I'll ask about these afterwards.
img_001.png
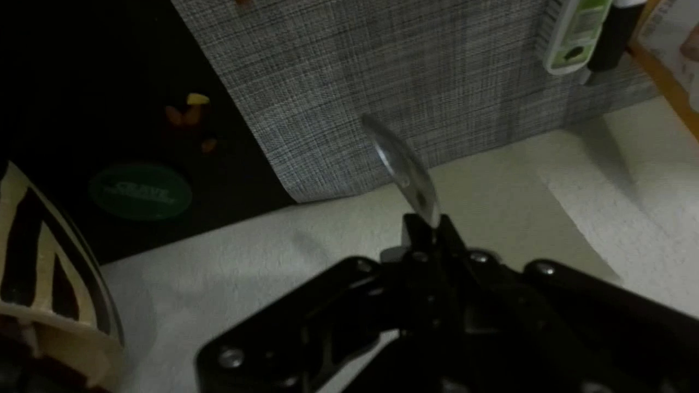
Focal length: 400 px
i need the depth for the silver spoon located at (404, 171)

16.4 centimeters

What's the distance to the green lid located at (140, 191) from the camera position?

39.3 centimeters

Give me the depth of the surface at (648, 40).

31.2 centimeters

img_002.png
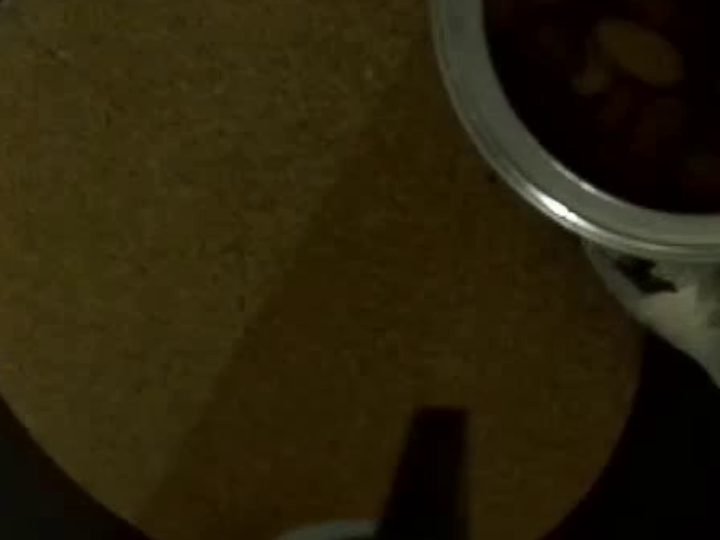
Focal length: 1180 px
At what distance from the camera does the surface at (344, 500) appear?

32.5 centimeters

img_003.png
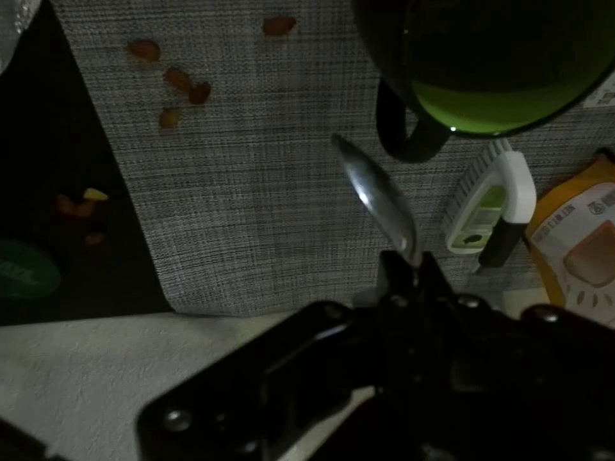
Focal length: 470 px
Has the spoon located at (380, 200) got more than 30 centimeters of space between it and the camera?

Nope

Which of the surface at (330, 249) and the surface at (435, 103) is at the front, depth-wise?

The surface at (435, 103)

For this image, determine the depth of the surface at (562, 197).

36.6 centimeters

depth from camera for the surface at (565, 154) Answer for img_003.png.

35.9 centimeters

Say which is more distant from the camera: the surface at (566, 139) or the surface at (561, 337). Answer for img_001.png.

The surface at (566, 139)

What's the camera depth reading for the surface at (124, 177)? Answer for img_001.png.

37.3 centimeters

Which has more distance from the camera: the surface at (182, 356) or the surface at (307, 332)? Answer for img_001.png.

The surface at (182, 356)

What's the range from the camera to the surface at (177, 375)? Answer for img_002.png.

32.5 centimeters

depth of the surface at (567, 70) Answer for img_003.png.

18.3 centimeters

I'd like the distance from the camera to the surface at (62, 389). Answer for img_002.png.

34.1 centimeters

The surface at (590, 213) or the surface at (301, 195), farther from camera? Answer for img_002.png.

The surface at (301, 195)

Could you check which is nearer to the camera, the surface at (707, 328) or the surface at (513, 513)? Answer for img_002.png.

The surface at (707, 328)

